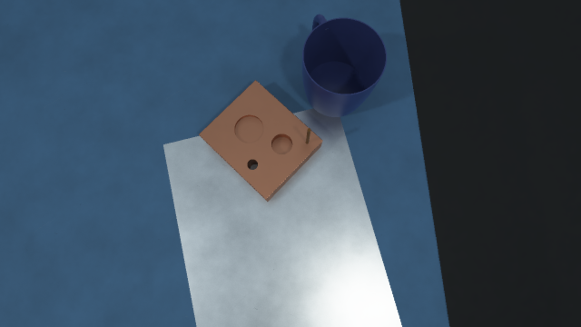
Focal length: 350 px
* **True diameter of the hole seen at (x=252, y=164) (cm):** 1.4
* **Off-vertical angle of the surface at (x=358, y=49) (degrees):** 4
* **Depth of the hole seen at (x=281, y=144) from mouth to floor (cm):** 1.5
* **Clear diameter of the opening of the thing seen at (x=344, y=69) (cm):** 9.6
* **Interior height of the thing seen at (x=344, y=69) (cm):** 9.1
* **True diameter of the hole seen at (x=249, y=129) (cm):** 3.8
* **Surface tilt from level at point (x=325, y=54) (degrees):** 83
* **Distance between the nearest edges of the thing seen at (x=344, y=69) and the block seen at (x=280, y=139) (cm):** 2.9
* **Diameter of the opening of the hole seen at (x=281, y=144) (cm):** 2.8
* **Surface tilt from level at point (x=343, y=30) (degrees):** 89
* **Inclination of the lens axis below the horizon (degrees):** 78
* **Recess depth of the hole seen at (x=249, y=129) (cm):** 0.5
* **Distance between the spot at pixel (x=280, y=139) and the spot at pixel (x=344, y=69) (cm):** 14.2
